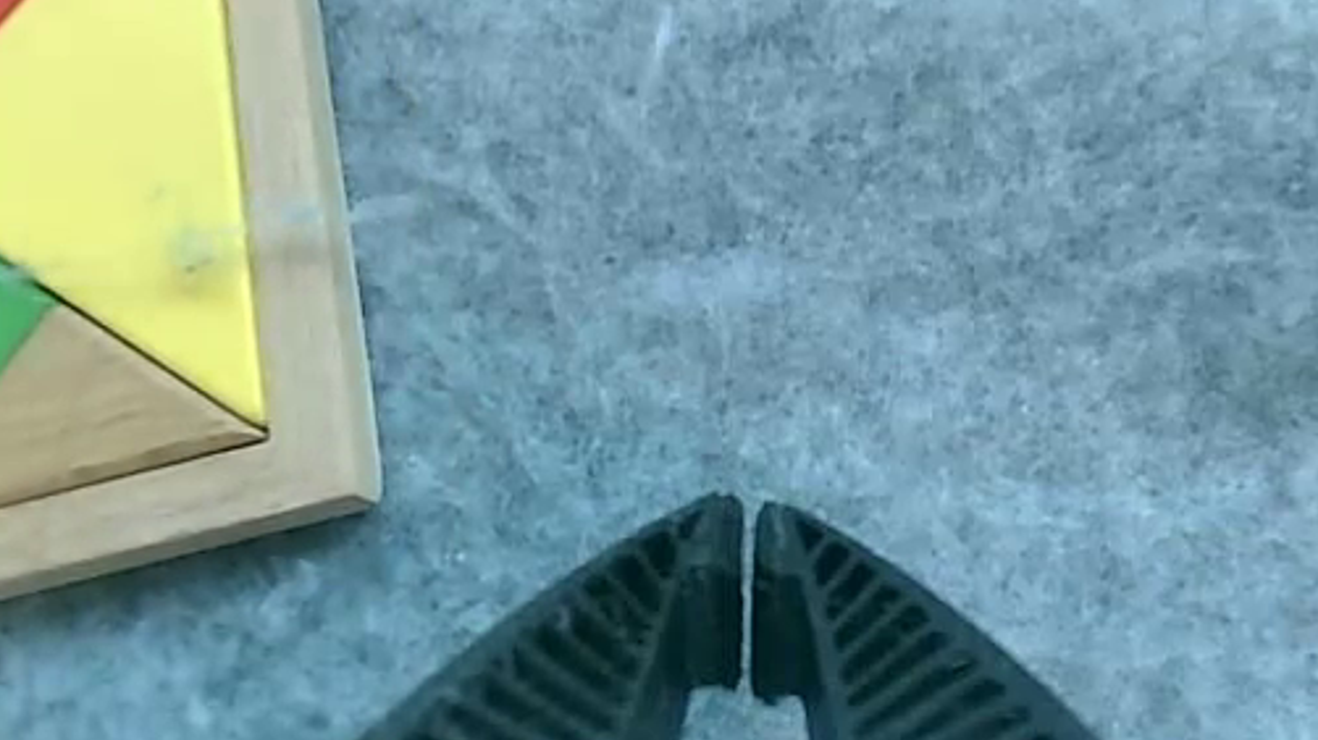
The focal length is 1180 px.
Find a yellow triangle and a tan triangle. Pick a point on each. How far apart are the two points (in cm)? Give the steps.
Yellow triangle: at (93, 169), depth ~ 15.7 cm
Tan triangle: at (82, 413), depth ~ 14.7 cm
Difference in the image plane ~ 3.2 cm
Depth difference = 15.7 - 14.7 = 1.0 cm
Distance = sqrt(difference in the image plane**2 + depth difference**2) = sqrt(3.2**2 + 1.0**2) = 3.4 cm
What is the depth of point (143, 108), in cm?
15.9
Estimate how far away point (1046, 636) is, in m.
0.14
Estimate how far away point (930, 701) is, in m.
0.10
